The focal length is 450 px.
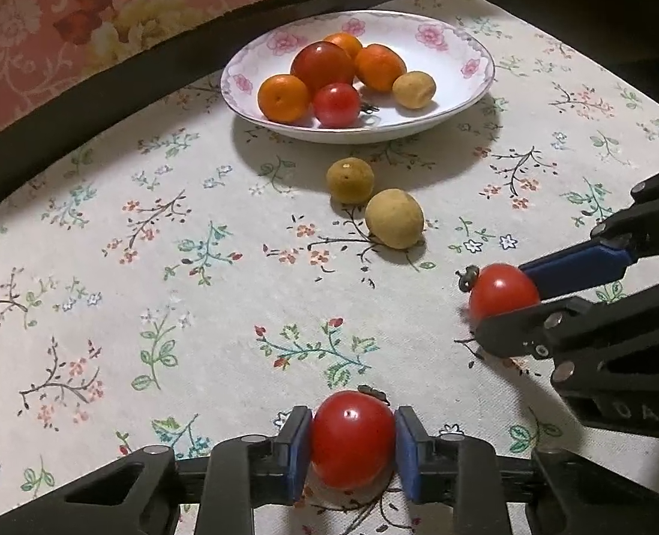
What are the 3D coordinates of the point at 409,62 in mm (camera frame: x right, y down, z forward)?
(60, -161, 317)

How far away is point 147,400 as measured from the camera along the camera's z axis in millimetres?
184

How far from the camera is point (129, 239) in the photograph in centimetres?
24.7

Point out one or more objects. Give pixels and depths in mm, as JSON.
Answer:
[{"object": "small red tomato", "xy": [337, 105], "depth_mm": 259}, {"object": "glossy red cherry tomato", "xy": [353, 439], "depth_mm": 130}, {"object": "large dark red tomato", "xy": [321, 66], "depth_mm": 268}]

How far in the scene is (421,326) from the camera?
0.192 meters

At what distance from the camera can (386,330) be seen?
0.193 meters

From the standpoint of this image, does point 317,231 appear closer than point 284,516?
No

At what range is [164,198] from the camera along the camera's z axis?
0.265 m

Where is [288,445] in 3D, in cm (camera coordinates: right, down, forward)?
(-1.1, 4.5, 10.7)

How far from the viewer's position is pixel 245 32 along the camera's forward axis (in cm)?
32.3

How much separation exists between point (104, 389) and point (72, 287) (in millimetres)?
76

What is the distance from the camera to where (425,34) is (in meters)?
0.317

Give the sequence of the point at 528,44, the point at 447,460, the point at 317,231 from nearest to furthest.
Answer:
the point at 447,460
the point at 317,231
the point at 528,44

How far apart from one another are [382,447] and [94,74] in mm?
322

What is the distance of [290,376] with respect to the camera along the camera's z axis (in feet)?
0.605

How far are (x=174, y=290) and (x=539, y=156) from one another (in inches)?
8.94

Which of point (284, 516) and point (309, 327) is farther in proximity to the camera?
point (309, 327)

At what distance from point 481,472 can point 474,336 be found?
0.110 meters
